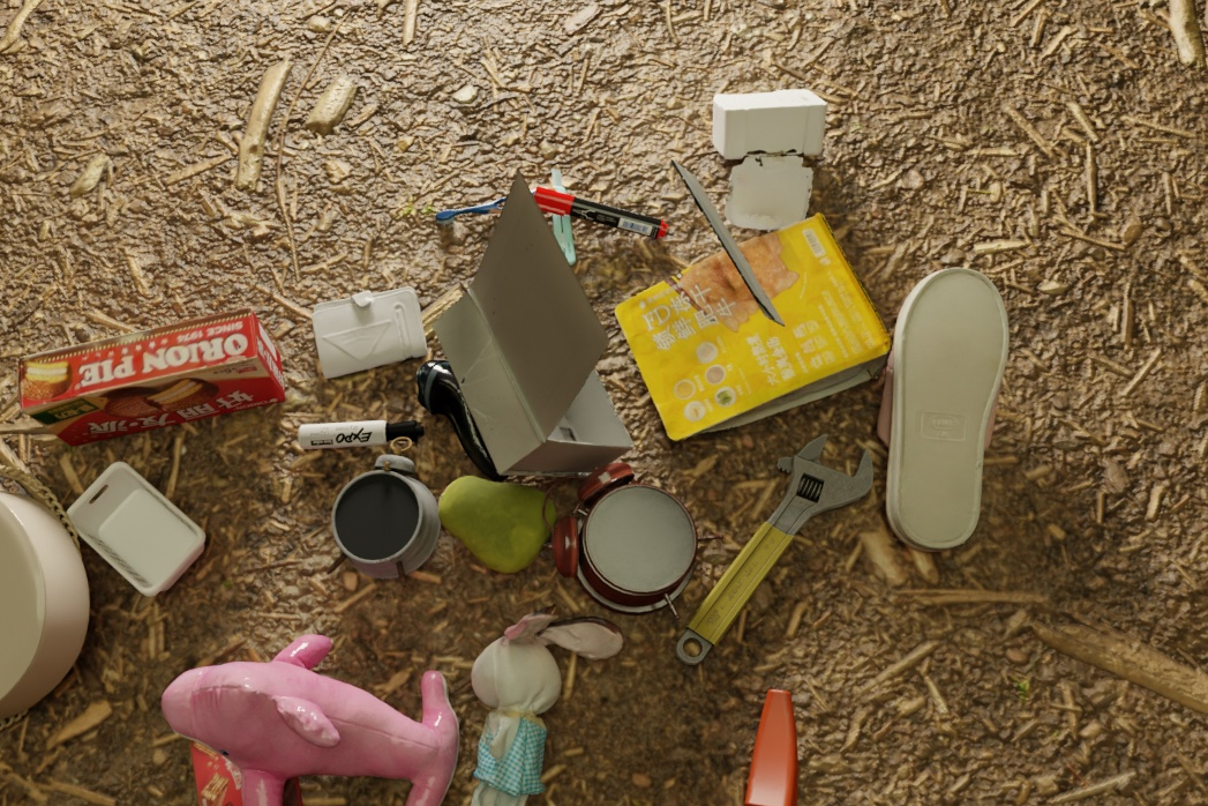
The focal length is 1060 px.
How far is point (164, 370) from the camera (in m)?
1.034
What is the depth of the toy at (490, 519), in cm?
100.9
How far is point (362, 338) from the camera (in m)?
1.093
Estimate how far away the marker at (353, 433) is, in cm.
107.0
